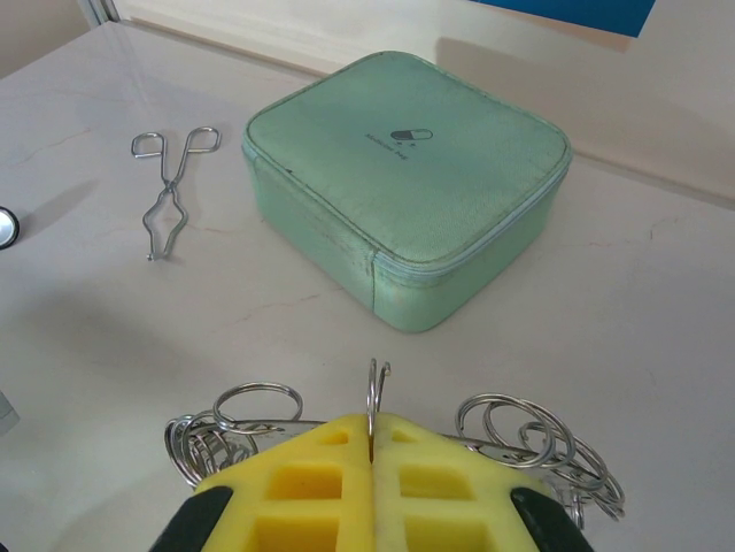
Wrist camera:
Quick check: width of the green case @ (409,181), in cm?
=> ~26.4 cm
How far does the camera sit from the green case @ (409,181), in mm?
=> ~376 mm
